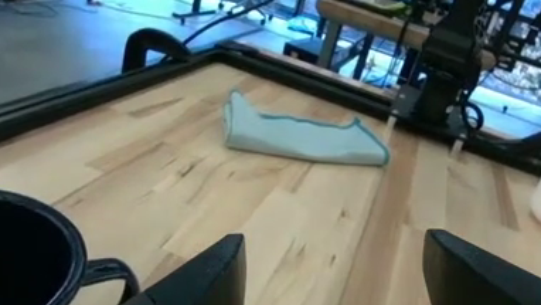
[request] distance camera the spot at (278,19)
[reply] Roughly 4344 mm from the viewpoint.
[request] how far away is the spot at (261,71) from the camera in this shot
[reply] Estimated at 788 mm.
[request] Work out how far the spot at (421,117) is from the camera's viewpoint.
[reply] Close to 726 mm.
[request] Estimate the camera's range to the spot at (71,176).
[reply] The camera is 398 mm from the spot at (71,176).
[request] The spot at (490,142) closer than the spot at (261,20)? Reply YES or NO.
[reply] YES
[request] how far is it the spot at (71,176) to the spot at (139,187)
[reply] Roughly 57 mm.
